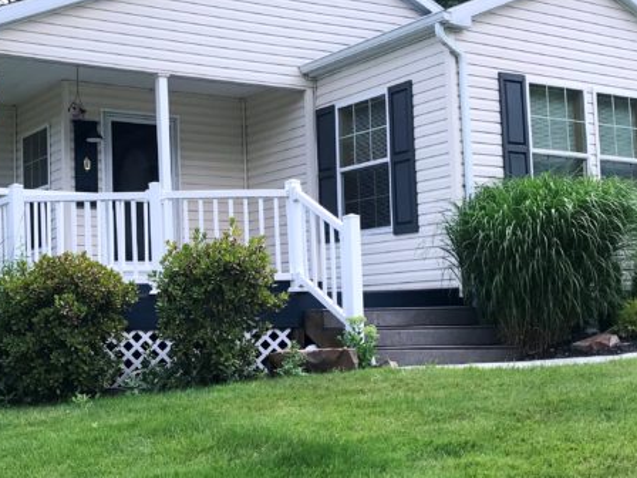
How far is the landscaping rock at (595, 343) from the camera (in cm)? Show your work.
Edges: (571, 349), (620, 339)
Actual span ≈ 38.2 cm
Span in pixels = √((620 − 571)² + (349 − 339)²) = 50 px
Focal length ≈ 1040 px
Distance = focal length × actual span ÷ span in pixels = 1040 × 38.2 ÷ 50 = 794.6 cm
